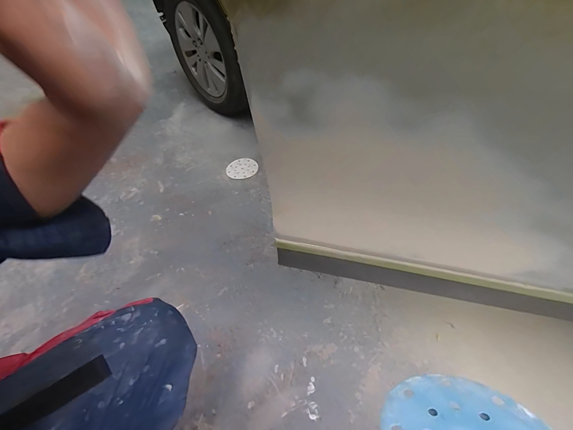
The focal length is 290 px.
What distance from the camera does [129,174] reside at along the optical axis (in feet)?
4.282

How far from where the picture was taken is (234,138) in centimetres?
142.0

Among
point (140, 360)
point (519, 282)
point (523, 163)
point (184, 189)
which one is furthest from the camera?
point (184, 189)

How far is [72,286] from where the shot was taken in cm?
96.9

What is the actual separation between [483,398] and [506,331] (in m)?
0.574

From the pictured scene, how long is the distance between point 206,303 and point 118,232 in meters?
0.498

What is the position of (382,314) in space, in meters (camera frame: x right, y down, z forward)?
(0.275, 0.286, 0.825)

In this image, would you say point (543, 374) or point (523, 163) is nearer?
point (523, 163)

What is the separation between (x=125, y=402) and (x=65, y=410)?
0.232 ft

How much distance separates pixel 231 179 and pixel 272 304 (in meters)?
0.617

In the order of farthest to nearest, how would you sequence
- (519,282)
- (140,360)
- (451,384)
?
(140,360) → (519,282) → (451,384)

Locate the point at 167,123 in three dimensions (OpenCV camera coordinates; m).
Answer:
(-0.639, -0.492, 1.541)

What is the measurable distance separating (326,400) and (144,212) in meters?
0.939

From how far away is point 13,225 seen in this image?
25.6 centimetres

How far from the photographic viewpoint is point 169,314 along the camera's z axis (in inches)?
19.48

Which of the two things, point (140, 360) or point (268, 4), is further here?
point (140, 360)

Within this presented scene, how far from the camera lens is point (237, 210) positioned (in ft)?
3.747

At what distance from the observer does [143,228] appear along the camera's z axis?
111.5 cm

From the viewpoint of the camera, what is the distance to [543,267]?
32.4cm

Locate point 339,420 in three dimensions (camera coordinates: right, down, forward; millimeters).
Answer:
(122, 475, 665)

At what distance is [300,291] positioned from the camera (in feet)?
2.898

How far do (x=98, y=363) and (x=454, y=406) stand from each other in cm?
45.4

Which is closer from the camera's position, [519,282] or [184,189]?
[519,282]
